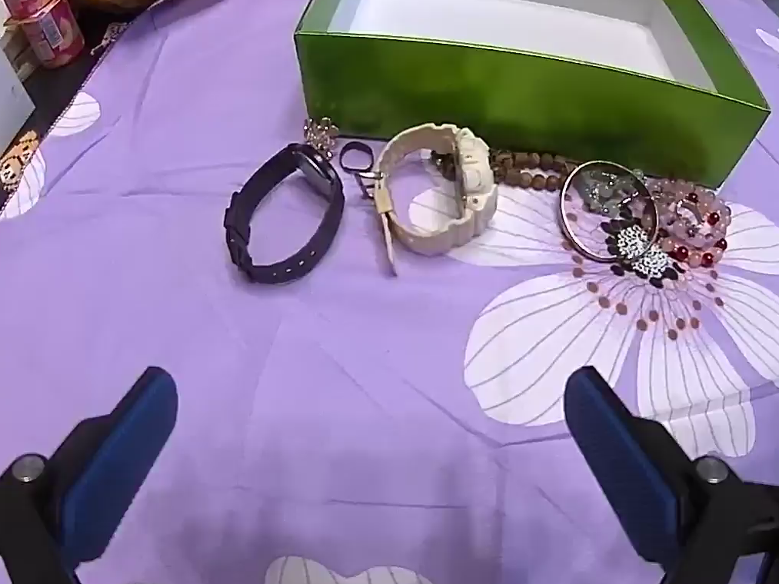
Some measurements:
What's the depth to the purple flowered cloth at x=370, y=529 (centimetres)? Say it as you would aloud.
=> Sixteen centimetres
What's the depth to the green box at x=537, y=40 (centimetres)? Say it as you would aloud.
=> Thirty-four centimetres
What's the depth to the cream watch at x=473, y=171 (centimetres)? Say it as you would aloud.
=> Twenty-one centimetres
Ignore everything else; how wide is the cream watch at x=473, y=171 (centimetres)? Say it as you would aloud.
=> Six centimetres
